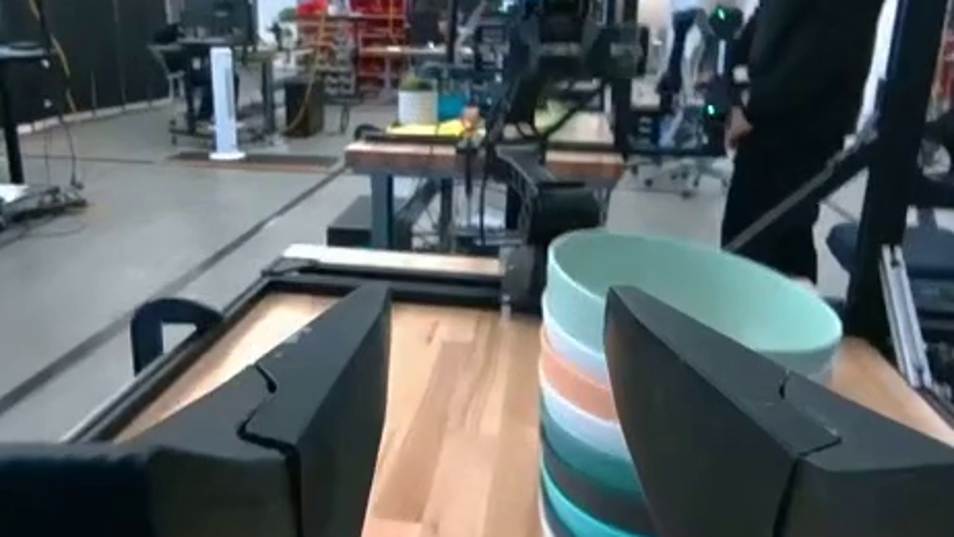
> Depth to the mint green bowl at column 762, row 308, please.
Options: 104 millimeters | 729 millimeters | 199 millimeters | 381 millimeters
381 millimeters
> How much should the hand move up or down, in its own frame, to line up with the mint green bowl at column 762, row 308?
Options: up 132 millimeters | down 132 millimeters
down 132 millimeters
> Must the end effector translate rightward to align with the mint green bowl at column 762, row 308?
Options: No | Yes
Yes
